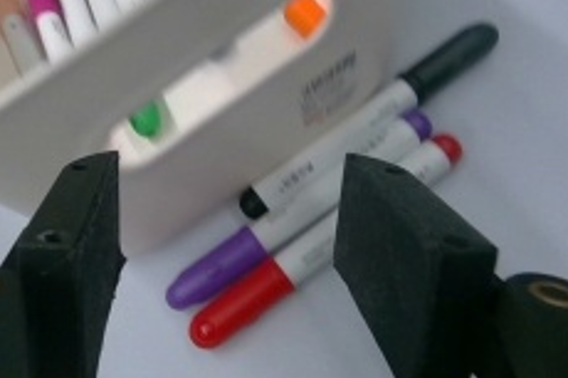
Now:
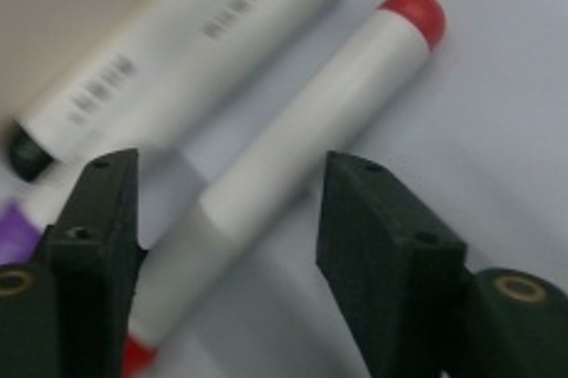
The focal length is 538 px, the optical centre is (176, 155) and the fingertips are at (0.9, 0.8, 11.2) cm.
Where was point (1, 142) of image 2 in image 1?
[239, 196]
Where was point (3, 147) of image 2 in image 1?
[240, 198]
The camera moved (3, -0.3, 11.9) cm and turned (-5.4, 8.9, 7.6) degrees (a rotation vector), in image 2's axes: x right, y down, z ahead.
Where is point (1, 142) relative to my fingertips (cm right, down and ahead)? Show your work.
Match in image 1: (239, 196)
Lens distortion: small
Corrected for the turn = (239, 196) rotated by (5.4, -8.9, -7.6) degrees = (157, 142)
Parallax in x = 157 - 1 = 156 px
Pixels from centre = 157 - 176 = -19 px
Depth = (focal length * move right - pixels from centre * move ahead) / parallax = (538 * 3 - (-19) * 11.9) / 156 = (1614 - (-226.1)) / 156 = 1840.1 / 156 = 11.8 cm
Right of the camera = (x - centre x) * depth / focal length = (1 - 176) * 11.8 / 538 = -3.8 cm
Down from the camera = (y - centre y) * depth / focal length = (142 - 155) * 11.8 / 538 = -0.3 cm
From the fingertips = (right, down, depth) - fingertips = (-3.8, -0.3, 11.8) - (0.9, 0.8, 11.2) = (-4.7, -1.1, 0.6) cm
Between the fingers? maybe
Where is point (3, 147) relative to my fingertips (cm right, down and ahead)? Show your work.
Match in image 1: (240, 198)
Lens distortion: small
Corrected for the turn = (240, 198) rotated by (5.4, -8.9, -7.6) degrees = (158, 144)
Parallax in x = 158 - 3 = 155 px
Pixels from centre = 158 - 176 = -18 px
Depth = (focal length * move right - pixels from centre * move ahead) / parallax = (538 * 3 - (-18) * 11.9) / 155 = (1614 - (-214.2)) / 155 = 1828.2 / 155 = 11.8 cm
Right of the camera = (x - centre x) * depth / focal length = (3 - 176) * 11.8 / 538 = -3.8 cm
Down from the camera = (y - centre y) * depth / focal length = (147 - 155) * 11.8 / 538 = -0.2 cm
From the fingertips = (right, down, depth) - fingertips = (-3.8, -0.2, 11.8) - (0.9, 0.8, 11.2) = (-4.7, -1.0, 0.6) cm
Between the fingers? maybe
